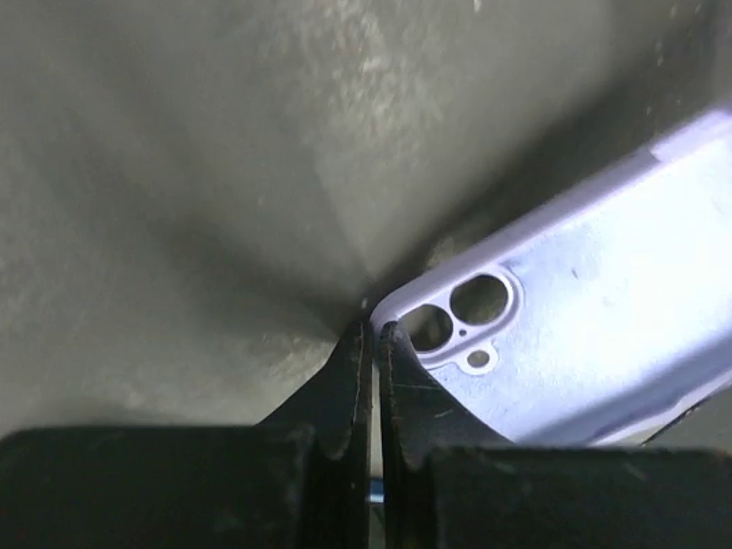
Is the point at x=324, y=184 at a shallower depth than the point at x=598, y=144? Answer yes or no. -> yes
Is the point at x=177, y=295 at a shallower depth than the point at x=633, y=457? Answer yes or no. -> no
How far from the camera would you say the point at x=3, y=369 is? I need it in centimetres. A rough figure will do. -> Somewhere near 11 centimeters.
Tell me the distance from the camera to the point at x=39, y=369. I need it in centimetres. A rough figure will do. -> 12 centimeters.
